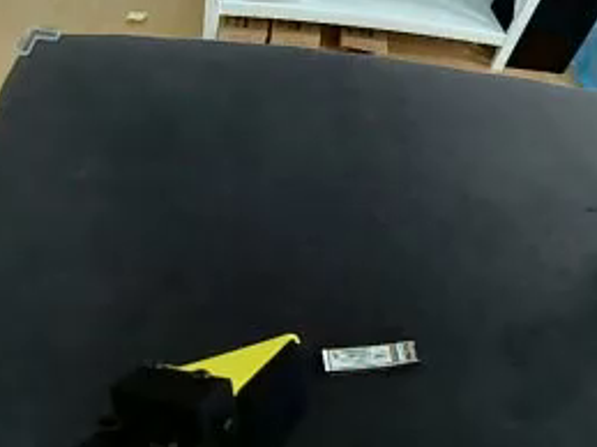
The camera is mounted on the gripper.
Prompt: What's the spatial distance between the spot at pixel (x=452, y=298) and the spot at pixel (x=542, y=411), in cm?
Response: Around 9.8cm, point to point.

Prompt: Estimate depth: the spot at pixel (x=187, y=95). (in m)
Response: I'd estimate 0.386m.

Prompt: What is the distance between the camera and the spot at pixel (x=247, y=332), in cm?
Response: Around 28.4cm.

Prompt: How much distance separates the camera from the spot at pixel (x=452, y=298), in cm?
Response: 31.2cm from the camera.

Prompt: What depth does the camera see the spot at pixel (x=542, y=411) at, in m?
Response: It's 0.268m away.

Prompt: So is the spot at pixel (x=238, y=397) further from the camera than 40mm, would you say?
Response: Yes.

